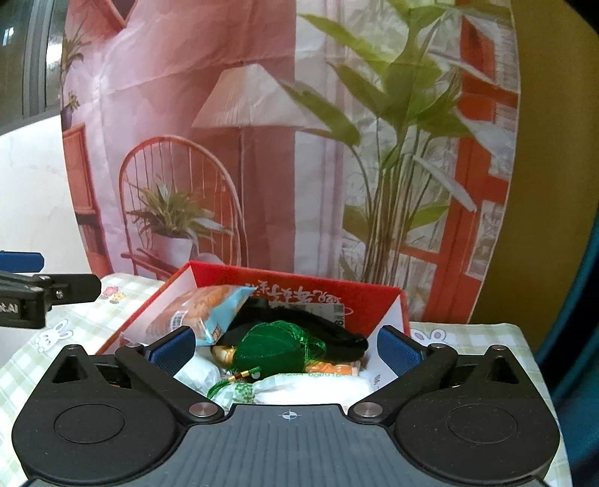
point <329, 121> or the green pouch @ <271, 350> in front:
The green pouch @ <271, 350>
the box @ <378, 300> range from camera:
35.7 centimetres
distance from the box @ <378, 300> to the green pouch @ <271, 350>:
17.5 centimetres
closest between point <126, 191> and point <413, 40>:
Point <413, 40>
